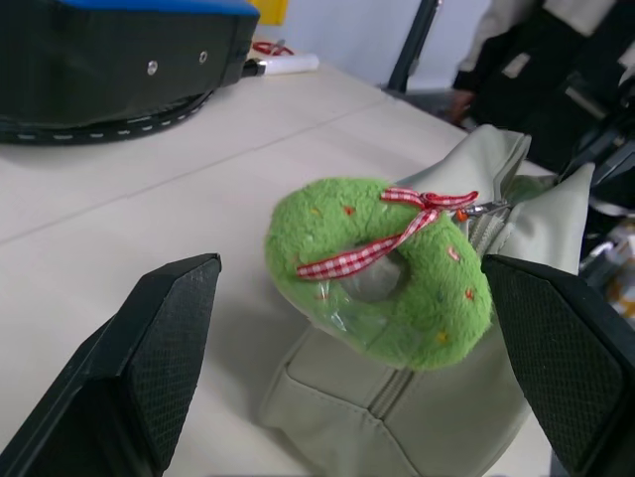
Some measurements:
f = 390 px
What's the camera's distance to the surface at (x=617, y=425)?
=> 6.1 cm or so.
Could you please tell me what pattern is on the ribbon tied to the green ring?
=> The ribbon has a red and white checked pattern.
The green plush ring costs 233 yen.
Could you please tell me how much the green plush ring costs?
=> 233 yen
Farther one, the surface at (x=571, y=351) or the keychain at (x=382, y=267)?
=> The more distant is the keychain at (x=382, y=267).
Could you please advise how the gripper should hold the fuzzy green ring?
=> Gently, by its soft plush body
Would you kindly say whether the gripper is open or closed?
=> It is open
